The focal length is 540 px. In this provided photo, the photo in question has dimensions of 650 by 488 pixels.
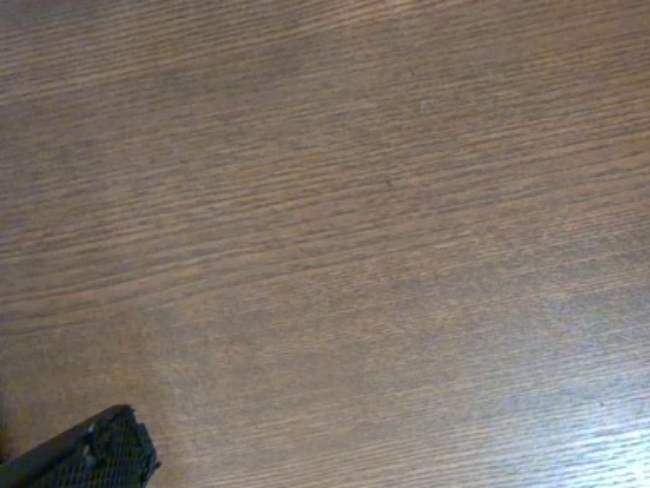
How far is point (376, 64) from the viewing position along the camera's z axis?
255 millimetres

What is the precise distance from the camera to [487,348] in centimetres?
24.4

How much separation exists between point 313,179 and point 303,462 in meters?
0.134

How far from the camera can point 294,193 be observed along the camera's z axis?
0.861ft

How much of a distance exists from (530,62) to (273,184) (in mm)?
134

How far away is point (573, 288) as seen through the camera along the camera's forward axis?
0.774ft

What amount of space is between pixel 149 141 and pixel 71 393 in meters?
0.130

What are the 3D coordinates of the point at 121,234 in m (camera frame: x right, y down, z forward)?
(-0.098, -0.005, 0.280)

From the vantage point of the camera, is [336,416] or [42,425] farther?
[42,425]

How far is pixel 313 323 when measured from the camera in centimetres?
26.1

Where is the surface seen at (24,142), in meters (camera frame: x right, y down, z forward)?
(-0.148, -0.050, 0.291)

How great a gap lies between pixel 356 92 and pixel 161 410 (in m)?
0.180

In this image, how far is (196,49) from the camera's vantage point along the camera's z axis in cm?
27.3

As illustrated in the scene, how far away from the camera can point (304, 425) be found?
10.30 inches

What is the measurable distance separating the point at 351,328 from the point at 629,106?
16.5 cm

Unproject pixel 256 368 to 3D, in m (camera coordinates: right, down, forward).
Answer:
(-0.031, 0.059, 0.266)

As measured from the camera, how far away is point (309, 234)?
0.856 feet

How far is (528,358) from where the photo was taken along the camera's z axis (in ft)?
0.788

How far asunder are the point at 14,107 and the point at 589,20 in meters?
0.283

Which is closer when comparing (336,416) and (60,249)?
(336,416)
